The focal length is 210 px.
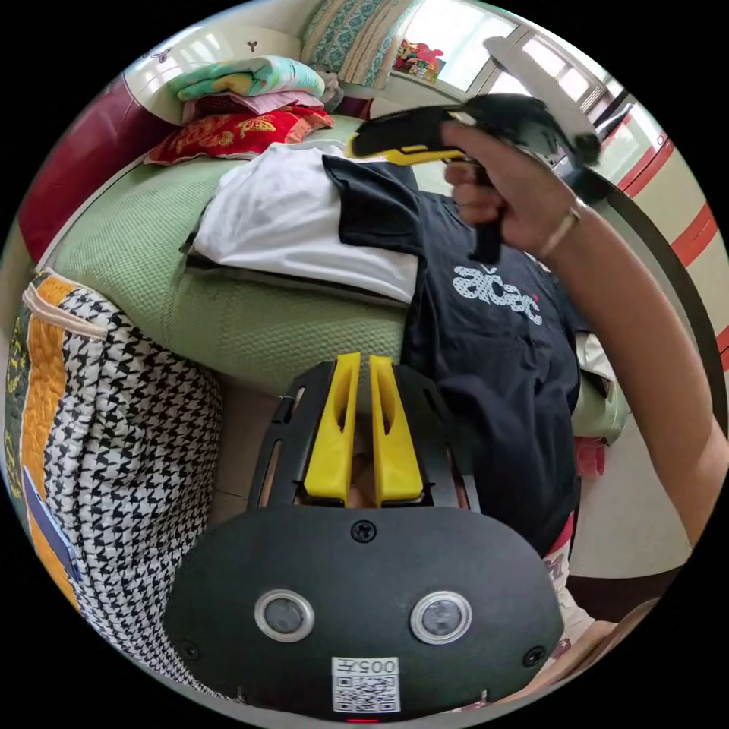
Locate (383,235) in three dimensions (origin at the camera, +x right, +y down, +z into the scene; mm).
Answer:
(23, -196, 278)

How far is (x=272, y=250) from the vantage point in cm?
21.8

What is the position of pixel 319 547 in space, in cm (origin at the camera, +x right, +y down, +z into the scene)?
(-1.3, 4.6, 4.3)

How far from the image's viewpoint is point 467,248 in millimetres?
421

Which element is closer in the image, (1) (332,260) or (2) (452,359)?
(1) (332,260)

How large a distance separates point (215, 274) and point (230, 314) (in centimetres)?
5.7

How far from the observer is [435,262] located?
36.4cm

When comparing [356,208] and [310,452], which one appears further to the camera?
[356,208]

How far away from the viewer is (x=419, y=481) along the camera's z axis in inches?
2.55

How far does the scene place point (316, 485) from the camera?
6.2 centimetres

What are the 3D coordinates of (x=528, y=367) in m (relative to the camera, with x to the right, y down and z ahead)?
(0.321, -0.002, 0.358)

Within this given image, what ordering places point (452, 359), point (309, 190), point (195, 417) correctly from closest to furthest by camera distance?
1. point (309, 190)
2. point (452, 359)
3. point (195, 417)

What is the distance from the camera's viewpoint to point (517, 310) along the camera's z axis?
0.413 meters

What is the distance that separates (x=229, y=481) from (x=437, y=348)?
2.432 ft

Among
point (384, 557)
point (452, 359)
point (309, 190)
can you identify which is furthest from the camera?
point (452, 359)

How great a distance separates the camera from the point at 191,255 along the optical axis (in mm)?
179

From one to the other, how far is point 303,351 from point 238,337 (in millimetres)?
86

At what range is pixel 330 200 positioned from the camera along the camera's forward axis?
0.252 metres

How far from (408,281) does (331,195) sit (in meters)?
0.178

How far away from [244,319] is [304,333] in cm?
8.0

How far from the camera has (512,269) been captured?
487mm

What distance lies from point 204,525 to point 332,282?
2.391ft

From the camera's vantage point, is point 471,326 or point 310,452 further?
point 471,326
